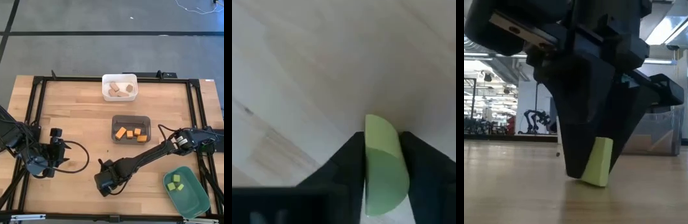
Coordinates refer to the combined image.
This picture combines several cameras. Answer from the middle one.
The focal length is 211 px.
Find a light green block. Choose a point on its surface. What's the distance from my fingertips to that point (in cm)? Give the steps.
Where the fingertips would meet: at (384, 143), depth ~ 10.9 cm
Light green block: at (382, 165), depth ~ 8.2 cm
Ahead = object depth - fingertip depth = 8.2 - 10.9 = -2.7 cm
Right of the fingertips ~ -0.3 cm
Down from the fingertips ~ 0.4 cm
Distance = sqrt(ahead**2 + right**2 + down**2) = sqrt((-2.7)**2 + (-0.3)**2 + 0.4**2) = 2.7 cm
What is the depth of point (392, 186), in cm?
8.5
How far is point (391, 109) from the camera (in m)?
0.097
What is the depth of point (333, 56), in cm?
9.3
